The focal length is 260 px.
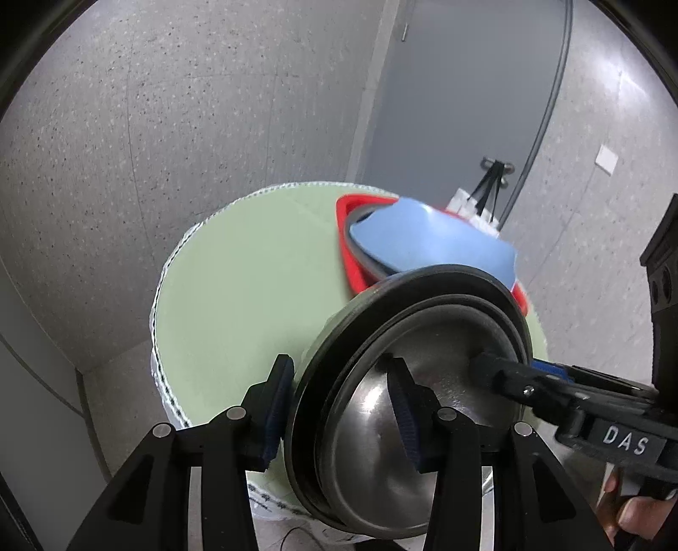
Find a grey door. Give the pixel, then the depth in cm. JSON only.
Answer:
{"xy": [466, 85], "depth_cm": 70.4}

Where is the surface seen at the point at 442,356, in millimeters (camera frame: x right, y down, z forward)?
(56, 35, 134)

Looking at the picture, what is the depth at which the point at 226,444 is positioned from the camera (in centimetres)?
6.4

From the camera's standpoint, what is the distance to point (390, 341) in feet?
0.368

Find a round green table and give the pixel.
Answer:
[237, 296]

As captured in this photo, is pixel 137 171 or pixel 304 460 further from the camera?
pixel 137 171

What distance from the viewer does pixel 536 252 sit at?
0.804 metres

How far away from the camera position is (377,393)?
4.80 inches

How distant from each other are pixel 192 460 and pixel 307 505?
5.8cm

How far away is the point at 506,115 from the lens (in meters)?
0.665

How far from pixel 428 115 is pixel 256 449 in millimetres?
1223

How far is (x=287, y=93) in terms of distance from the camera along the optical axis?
674mm

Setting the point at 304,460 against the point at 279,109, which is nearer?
the point at 304,460

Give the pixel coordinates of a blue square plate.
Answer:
(428, 241)

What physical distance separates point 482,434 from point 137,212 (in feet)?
2.889

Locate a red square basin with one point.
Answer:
(347, 257)

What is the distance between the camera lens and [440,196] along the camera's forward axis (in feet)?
3.429

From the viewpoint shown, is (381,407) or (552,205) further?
(552,205)

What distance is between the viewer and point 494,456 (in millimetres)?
64

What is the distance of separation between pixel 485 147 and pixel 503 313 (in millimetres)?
1006

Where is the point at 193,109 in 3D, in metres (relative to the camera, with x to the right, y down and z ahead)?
(-0.413, -0.515, 0.511)
